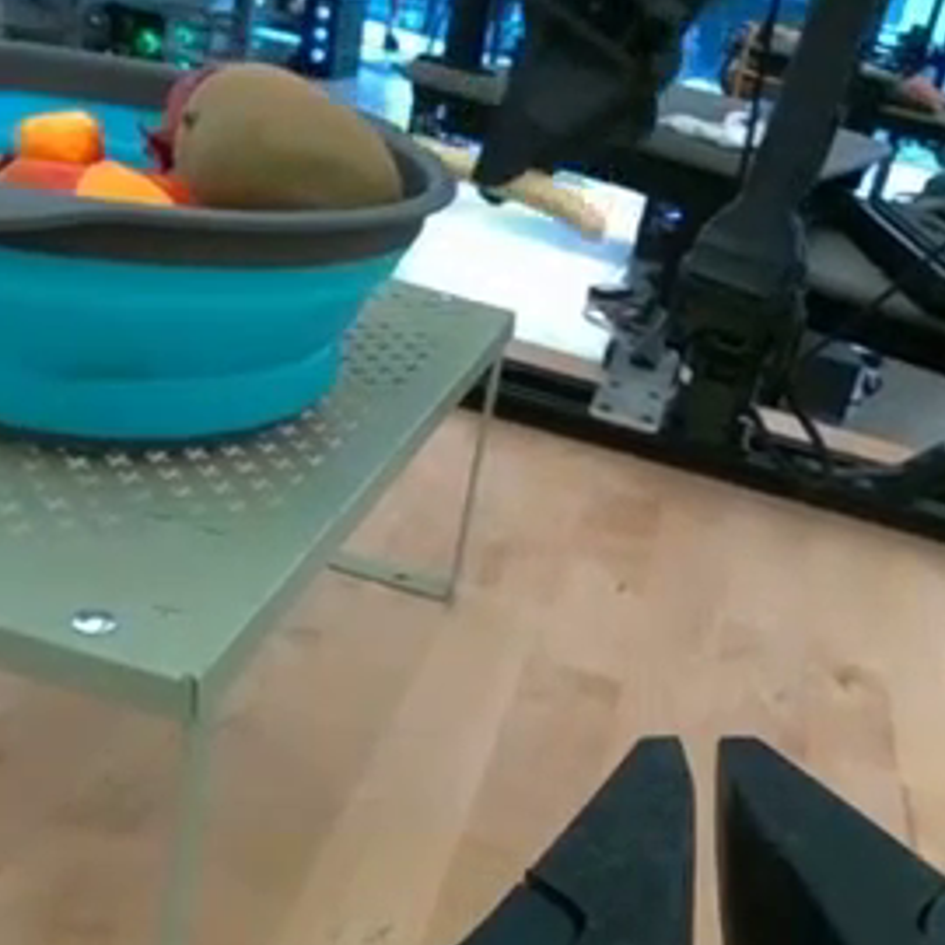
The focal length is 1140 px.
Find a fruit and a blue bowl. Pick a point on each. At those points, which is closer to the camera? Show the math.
Fruit: at (274, 148), depth ≈ 32.5 cm
Blue bowl: at (78, 320), depth ≈ 27.4 cm
Depths: 27.4 < 32.5
Closer to the camera: blue bowl
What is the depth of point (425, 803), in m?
0.45
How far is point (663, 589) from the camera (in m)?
0.65
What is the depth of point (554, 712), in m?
0.53
